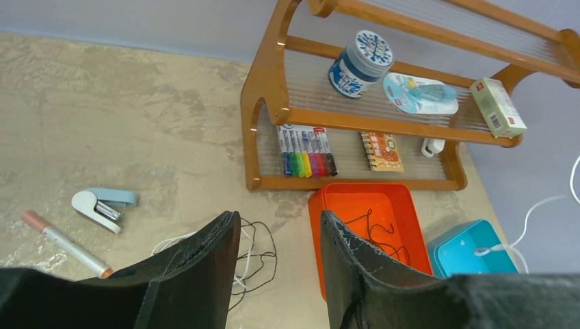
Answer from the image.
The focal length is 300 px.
In the left-right direction, the orange tray @ (373, 205) is displaced from the claw by 161 millimetres to the right.
For the fingertips to be even with the orange tray @ (373, 205), the arm must advance 245 millimetres.
